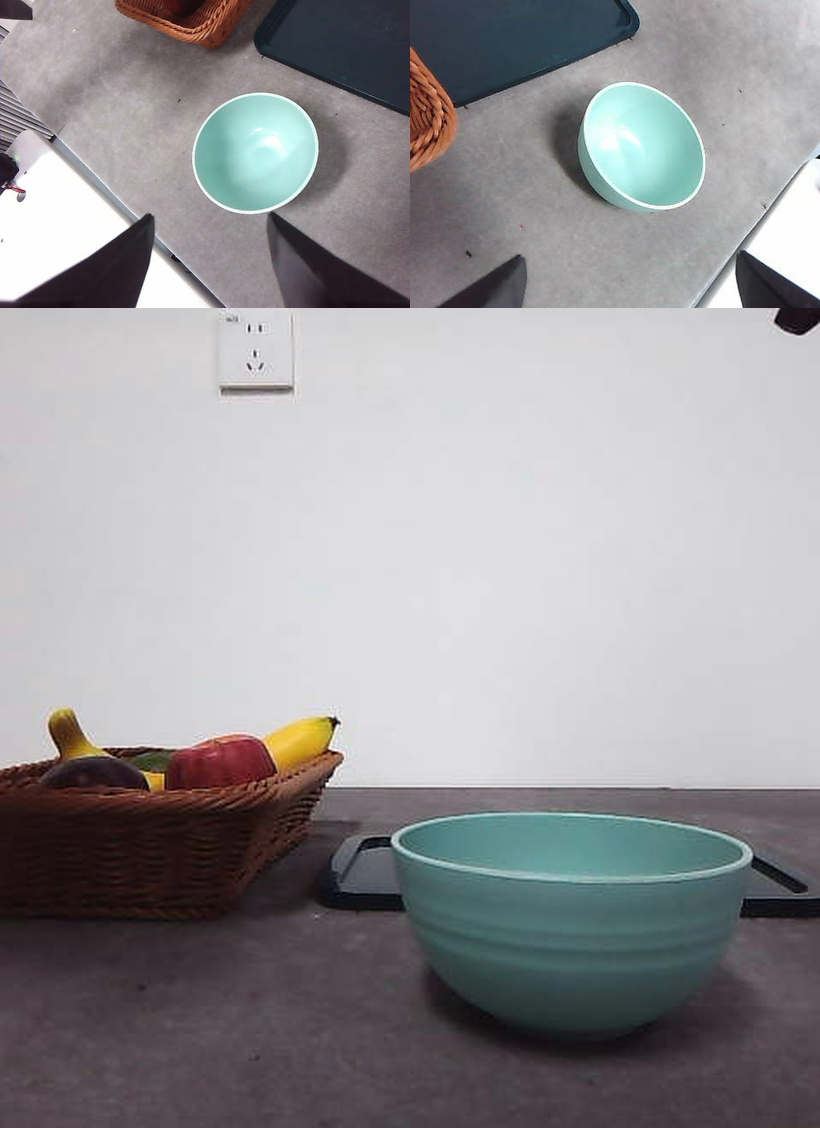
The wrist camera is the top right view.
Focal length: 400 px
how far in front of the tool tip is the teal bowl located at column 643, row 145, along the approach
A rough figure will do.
28 centimeters
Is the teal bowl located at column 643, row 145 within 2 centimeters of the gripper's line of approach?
No
